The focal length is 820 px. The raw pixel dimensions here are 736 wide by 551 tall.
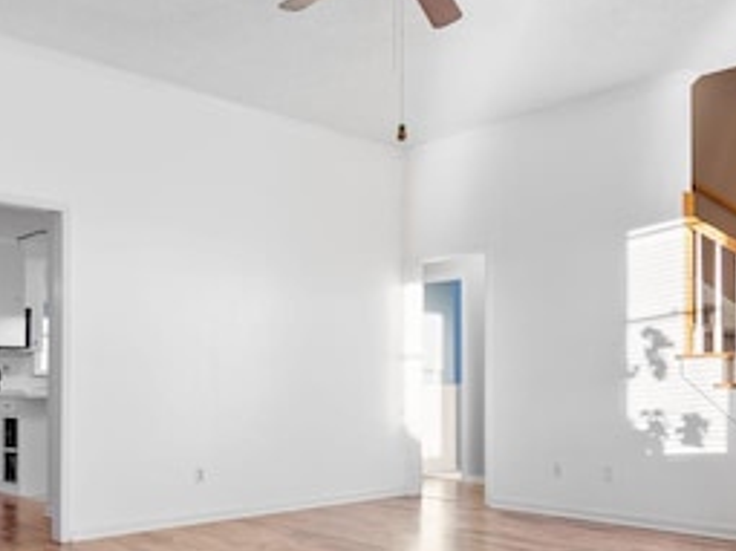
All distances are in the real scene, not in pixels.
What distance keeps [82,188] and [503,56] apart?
9.50 ft

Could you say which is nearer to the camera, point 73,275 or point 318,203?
point 73,275

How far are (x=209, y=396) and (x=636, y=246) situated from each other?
3.29 metres

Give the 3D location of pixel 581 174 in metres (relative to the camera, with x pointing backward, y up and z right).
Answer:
(-6.36, 0.73, 1.60)

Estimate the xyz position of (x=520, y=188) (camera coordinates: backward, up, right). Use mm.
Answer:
(-6749, 664, 1216)

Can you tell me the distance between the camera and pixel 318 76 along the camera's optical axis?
585 centimetres

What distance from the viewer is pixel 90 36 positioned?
5133 mm

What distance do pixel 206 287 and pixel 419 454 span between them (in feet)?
8.62

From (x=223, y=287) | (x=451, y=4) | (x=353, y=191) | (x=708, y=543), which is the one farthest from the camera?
(x=353, y=191)

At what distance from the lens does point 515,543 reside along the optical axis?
16.9ft

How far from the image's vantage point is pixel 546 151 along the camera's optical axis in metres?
6.61

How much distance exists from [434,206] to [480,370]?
2.63 meters

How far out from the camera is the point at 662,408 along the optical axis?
5.69 meters

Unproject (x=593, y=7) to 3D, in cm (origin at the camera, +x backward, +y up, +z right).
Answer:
(-481, 147, 124)

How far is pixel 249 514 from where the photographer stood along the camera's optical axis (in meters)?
6.10

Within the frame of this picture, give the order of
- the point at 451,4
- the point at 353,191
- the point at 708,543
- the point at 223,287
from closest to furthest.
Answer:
the point at 451,4 → the point at 708,543 → the point at 223,287 → the point at 353,191

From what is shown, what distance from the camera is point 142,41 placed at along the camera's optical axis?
5226 millimetres

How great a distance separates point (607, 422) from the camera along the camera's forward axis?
597 cm

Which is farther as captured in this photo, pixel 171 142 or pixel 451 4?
pixel 171 142

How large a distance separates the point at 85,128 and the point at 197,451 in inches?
94.3

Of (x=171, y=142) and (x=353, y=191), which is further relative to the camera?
(x=353, y=191)

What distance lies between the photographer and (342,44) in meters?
5.29

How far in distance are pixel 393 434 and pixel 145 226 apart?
9.77 ft
